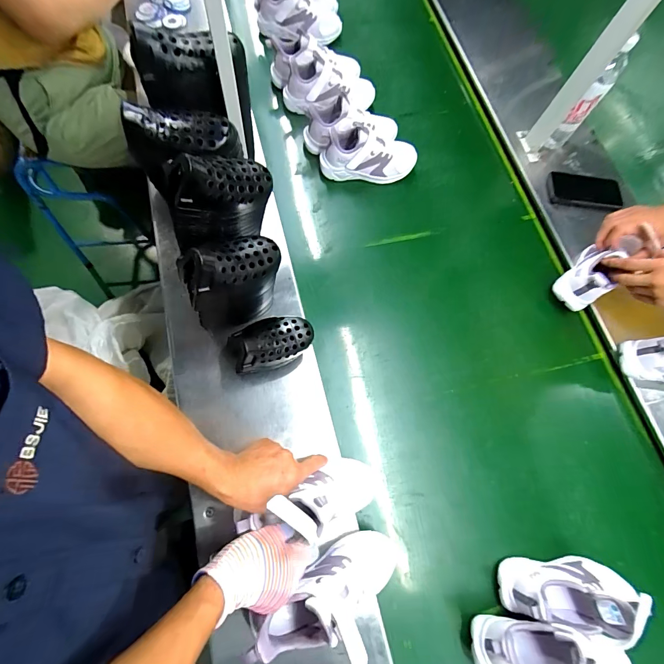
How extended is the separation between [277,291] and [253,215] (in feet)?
0.51

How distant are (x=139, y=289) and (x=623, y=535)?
4.712 ft

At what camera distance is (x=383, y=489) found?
0.57 m

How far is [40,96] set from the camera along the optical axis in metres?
0.82

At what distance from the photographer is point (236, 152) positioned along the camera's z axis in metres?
0.52

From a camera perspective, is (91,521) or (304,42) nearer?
(91,521)

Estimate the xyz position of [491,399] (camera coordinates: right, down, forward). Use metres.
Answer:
(0.293, 0.125, 0.640)

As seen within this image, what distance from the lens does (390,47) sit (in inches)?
37.17

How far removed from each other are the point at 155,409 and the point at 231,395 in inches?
9.84

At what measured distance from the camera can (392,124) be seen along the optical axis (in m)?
0.79

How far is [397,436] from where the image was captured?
613mm

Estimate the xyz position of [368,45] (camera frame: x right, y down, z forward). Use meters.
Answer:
(0.102, -0.795, 0.965)

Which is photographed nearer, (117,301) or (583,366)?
(583,366)

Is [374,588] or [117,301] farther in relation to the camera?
[117,301]

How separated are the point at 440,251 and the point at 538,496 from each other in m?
0.48

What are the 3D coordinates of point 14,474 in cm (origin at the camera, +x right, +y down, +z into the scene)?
(-17.5, 7.8, 19.3)

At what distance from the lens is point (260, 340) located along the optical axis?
507mm

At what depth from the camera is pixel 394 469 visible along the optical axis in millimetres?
594

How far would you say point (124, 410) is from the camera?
1.045ft

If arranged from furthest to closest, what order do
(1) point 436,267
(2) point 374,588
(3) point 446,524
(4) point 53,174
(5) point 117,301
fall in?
(5) point 117,301 > (4) point 53,174 > (1) point 436,267 > (3) point 446,524 > (2) point 374,588

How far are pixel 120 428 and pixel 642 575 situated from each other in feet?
2.67

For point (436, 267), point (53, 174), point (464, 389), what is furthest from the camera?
point (53, 174)

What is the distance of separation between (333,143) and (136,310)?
2.872 ft
